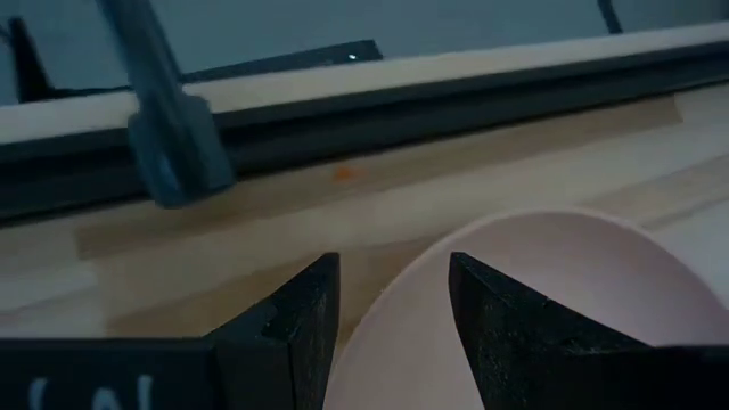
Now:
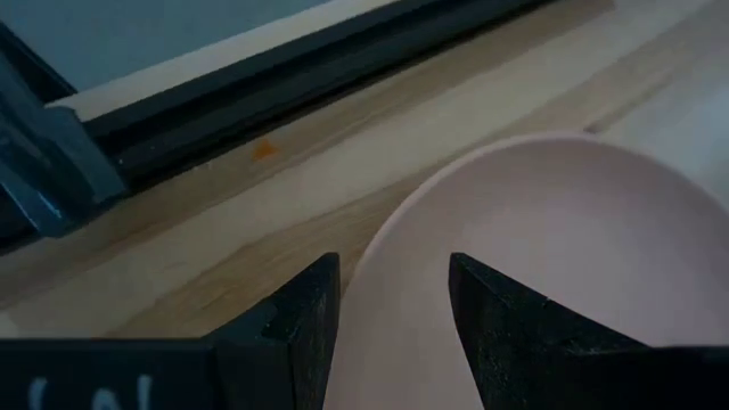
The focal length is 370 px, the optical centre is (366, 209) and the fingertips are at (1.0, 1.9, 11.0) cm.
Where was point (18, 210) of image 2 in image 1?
[141, 174]
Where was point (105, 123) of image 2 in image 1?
[228, 119]
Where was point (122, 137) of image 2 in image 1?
[238, 134]
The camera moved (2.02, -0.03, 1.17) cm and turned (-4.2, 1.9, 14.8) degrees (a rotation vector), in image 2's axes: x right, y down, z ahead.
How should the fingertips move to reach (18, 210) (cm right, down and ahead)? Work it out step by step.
Match in image 1: (141, 174)
Lens distortion: small
Without the rotation = (141, 174) rotated by (4.2, -1.9, -14.8) degrees = (118, 208)
Disparity in x = 118 - 18 = 100 px
Pixels from centre = 118 - 366 = -248 px
Depth = (focal length * move right - pixels from centre * move ahead) / disparity = (370 * 2.02 - (-248) * 1.17) / 100 = (747.4 - (-290.16)) / 100 = 1037.56 / 100 = 10.4 cm
Right of the camera = (x - centre x) * depth / focal length = (18 - 366) * 10.4 / 370 = -9.8 cm
Down from the camera = (y - centre y) * depth / focal length = (210 - 209) * 10.4 / 370 = 0.0 cm
From the fingertips = (right, down, depth) - fingertips = (-9.8, 0.0, 10.4) - (1.0, 1.9, 11.0) = (-10.8, -1.9, -0.6) cm
Is that point where the fingertips would close? no
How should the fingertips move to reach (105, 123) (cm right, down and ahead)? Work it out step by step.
Match in image 1: (228, 119)
Lens distortion: small
Without the rotation = (228, 119) rotated by (4.2, -1.9, -14.8) degrees = (189, 130)
Disparity in x = 189 - 105 = 84 px
Pixels from centre = 189 - 366 = -177 px
Depth = (focal length * move right - pixels from centre * move ahead) / disparity = (370 * 2.02 - (-177) * 1.17) / 84 = (747.4 - (-207.09)) / 84 = 954.49 / 84 = 11.4 cm
Right of the camera ~ -8.2 cm
Down from the camera ~ -2.7 cm
From the fingertips = (right, down, depth) - fingertips = (-8.2, -2.7, 11.4) - (1.0, 1.9, 11.0) = (-9.2, -4.6, 0.4) cm
Is that point where the fingertips would close? no
